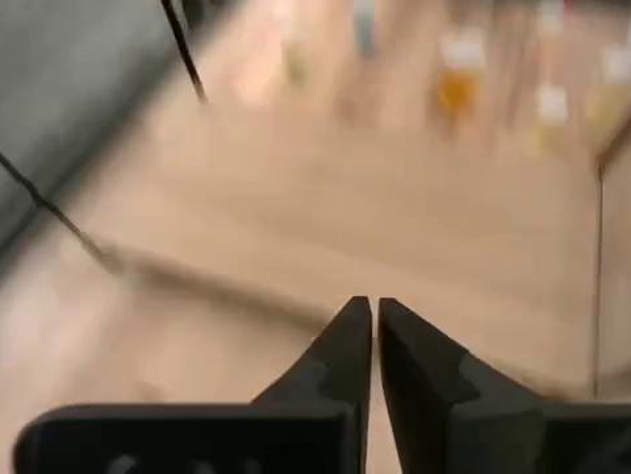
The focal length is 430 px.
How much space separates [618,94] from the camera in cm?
45.6

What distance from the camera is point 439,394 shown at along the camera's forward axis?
6.0 centimetres

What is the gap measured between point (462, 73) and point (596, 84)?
150mm

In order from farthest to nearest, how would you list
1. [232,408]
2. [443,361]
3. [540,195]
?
[540,195] → [443,361] → [232,408]

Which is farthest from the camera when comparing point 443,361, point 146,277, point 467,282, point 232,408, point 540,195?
point 146,277

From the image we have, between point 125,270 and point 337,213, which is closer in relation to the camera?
point 337,213

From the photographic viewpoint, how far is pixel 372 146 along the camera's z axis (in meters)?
0.388

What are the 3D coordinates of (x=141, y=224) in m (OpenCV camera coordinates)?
(-0.146, -0.010, 0.365)

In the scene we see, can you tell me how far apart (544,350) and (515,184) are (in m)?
0.142

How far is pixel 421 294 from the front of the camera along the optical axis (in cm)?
30.9

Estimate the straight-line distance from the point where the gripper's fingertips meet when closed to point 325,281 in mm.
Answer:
213

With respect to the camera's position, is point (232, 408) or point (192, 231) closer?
point (232, 408)

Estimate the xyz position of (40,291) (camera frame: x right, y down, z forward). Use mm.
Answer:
(-247, 49, 392)

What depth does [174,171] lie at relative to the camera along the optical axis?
394 millimetres

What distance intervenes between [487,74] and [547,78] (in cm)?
6.9

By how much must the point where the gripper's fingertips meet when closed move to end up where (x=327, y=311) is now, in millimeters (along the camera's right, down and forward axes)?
(-6, 34, 201)

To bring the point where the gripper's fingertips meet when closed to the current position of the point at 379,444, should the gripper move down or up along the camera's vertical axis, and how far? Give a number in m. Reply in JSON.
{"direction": "down", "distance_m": 0.128}

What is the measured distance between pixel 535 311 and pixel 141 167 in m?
0.354

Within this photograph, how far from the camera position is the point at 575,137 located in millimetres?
431

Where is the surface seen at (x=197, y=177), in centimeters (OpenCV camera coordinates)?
(-10.5, -5.3, 38.7)

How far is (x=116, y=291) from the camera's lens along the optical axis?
38.5cm

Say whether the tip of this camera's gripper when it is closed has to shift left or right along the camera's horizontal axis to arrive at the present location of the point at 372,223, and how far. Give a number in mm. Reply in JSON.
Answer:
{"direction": "right", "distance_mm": 31}

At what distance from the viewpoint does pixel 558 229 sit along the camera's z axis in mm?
326

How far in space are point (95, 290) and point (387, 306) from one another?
1.180 feet

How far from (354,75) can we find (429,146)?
178 millimetres

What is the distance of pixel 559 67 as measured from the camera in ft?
1.594
